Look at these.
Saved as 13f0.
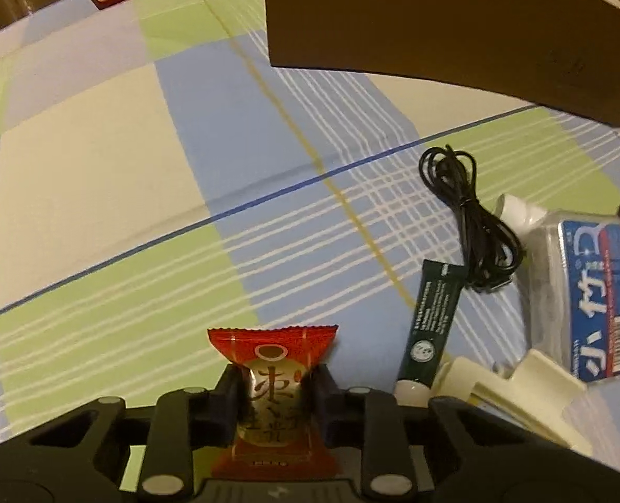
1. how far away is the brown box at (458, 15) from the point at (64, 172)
Around 11.3 in, point to point.
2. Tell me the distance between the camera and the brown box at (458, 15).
Roughly 8.6 in.
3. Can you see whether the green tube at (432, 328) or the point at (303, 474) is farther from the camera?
The farther one is the green tube at (432, 328).
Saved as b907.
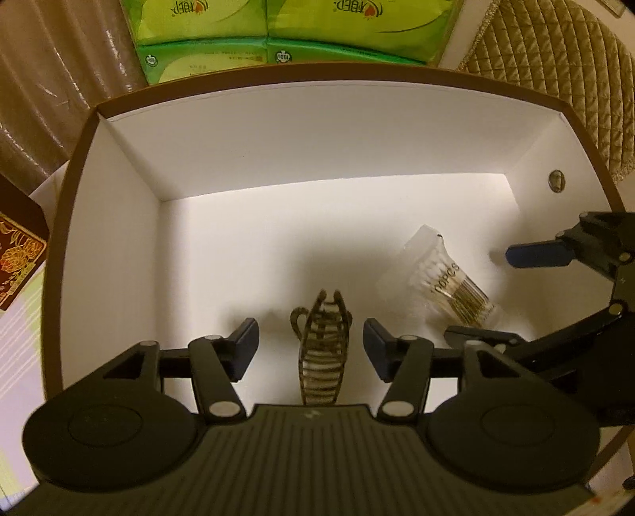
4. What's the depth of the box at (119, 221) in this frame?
6.0 in.
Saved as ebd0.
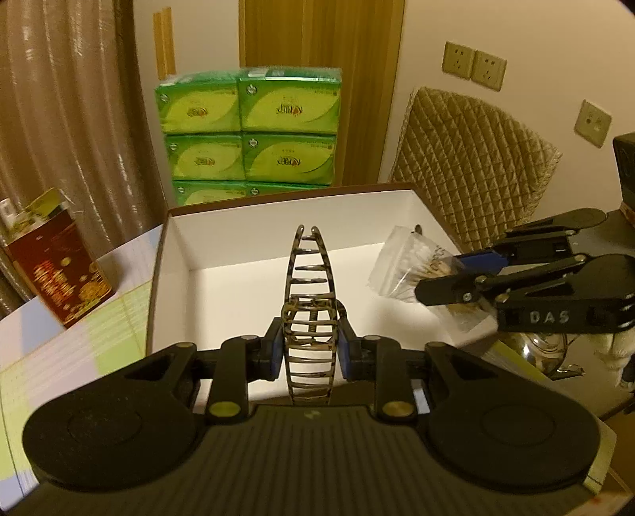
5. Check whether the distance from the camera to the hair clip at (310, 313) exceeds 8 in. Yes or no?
No
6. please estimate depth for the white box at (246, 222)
About 14.9 in from the camera.
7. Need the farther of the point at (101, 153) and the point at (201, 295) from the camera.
It's the point at (101, 153).
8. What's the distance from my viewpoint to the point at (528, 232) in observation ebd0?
Approximately 6.8 in.
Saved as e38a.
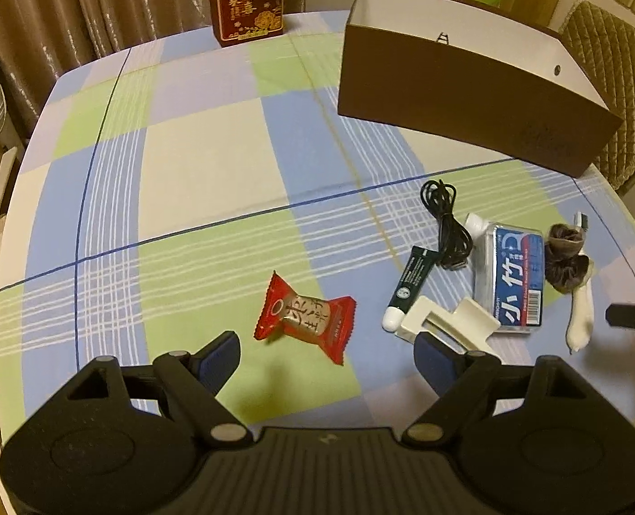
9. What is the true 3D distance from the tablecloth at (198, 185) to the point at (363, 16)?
It comes to 15.2 in.
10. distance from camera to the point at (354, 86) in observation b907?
About 5.7 in from the camera.
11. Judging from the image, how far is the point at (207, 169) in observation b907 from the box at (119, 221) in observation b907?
Around 2.9 in.
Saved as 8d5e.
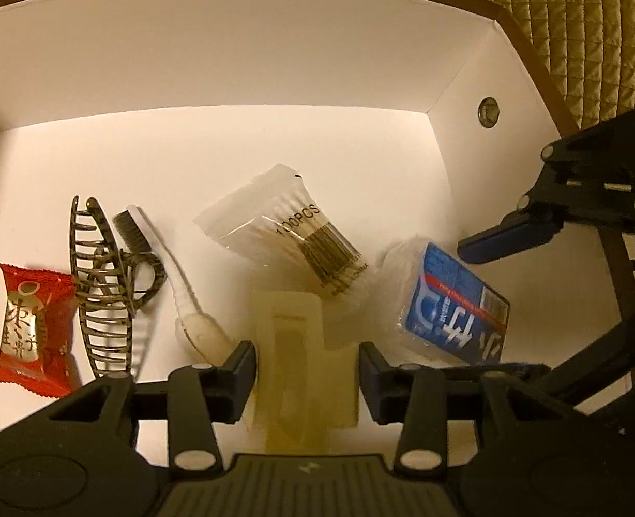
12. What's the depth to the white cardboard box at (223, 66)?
About 8.0 in from the camera.
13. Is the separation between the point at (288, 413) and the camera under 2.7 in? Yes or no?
No
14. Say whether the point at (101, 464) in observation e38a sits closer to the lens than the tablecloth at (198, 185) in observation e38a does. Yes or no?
Yes
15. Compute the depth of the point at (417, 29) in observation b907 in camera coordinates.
About 6.2 in.
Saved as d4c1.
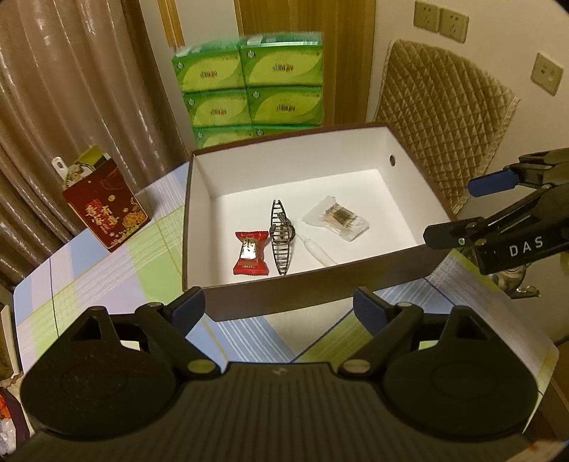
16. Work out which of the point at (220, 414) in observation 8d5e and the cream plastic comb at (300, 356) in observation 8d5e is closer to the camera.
The point at (220, 414) in observation 8d5e sits closer.
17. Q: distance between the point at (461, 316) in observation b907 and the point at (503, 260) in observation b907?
approx 3.5 in
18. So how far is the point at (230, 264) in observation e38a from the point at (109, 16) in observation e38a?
Just about 51.9 in.
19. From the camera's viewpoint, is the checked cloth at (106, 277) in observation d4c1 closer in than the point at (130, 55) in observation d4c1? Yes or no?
Yes
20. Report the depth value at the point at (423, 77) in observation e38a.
Estimated at 11.5 in.
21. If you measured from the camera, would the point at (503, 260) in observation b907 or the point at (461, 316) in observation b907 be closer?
That would be the point at (461, 316) in observation b907.
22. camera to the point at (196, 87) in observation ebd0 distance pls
It's roughly 13.1 in from the lens.
